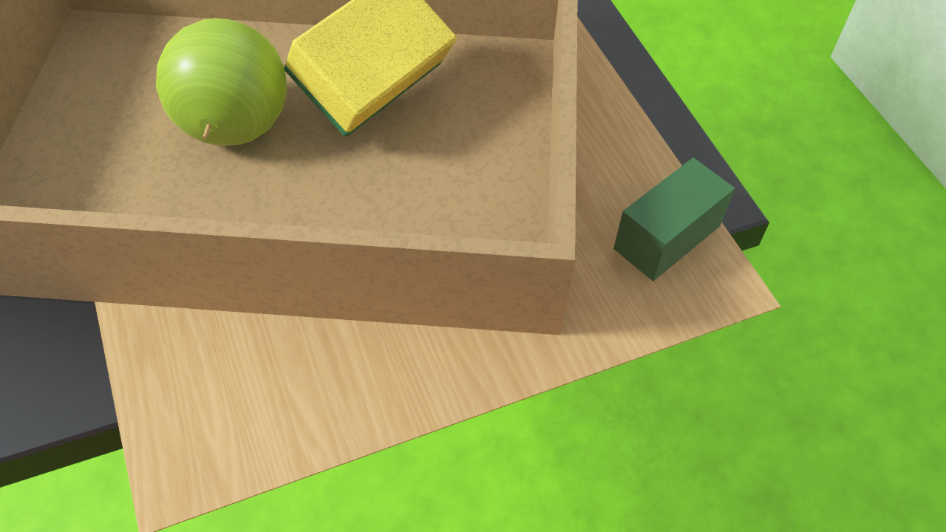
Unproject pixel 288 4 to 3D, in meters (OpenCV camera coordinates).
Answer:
(-0.134, -0.190, 0.656)

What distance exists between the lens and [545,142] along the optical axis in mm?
606

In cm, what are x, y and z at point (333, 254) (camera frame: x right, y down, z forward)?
(-7.3, -0.6, 47.4)

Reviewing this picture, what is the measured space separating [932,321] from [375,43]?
142.4 cm

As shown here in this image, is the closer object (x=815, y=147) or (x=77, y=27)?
(x=77, y=27)

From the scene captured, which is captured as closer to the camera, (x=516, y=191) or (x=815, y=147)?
(x=516, y=191)

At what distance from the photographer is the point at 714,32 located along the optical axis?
82.24 inches

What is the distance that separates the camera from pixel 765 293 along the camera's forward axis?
54.2 centimetres

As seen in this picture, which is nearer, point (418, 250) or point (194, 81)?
point (418, 250)

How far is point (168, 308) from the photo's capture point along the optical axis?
1.736 ft

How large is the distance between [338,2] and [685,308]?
0.331 metres

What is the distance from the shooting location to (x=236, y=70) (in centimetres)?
54.1

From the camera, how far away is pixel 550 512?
1426 mm

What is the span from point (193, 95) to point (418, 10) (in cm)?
15.2

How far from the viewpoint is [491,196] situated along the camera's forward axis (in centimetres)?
57.8

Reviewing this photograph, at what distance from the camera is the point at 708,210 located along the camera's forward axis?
0.532 metres

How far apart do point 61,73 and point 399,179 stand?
26.0 cm
